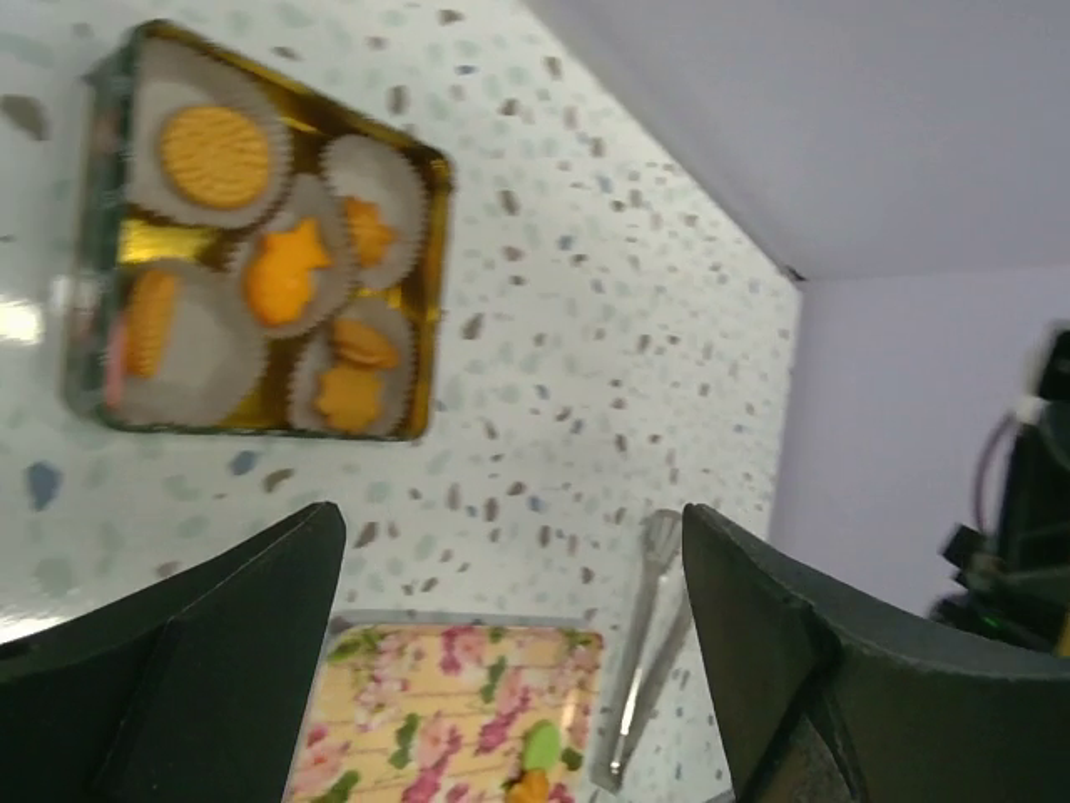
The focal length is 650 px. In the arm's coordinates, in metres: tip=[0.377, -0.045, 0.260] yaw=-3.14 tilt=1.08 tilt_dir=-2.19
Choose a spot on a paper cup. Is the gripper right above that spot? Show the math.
Paper cup: at (179, 79)
Where the gripper would land: (143, 441)
Offset right in the picture ≈ 0.009 m
Offset up in the picture ≈ 0.169 m
Picture right, in the arm's axes = (cos(yaw), sin(yaw)) = (cos(-3.14), sin(-3.14)) = (-1.000, -0.002)
Picture up, in the arm's axes = (-sin(yaw), cos(yaw)) = (0.002, -1.000)
Move = offset right × picture right + offset up × picture up = 0.009 × (-1.000, -0.002) + 0.169 × (0.002, -1.000) = (-0.009, -0.169) m
Target = tip + move = (0.377, -0.045) + (-0.009, -0.169) = (0.368, -0.214) m
Distance to move = √((-0.009)² + (-0.169)²) = 0.169 m
Lined up (within 0.02 m)? 0.169 ≥ 0.02, so no
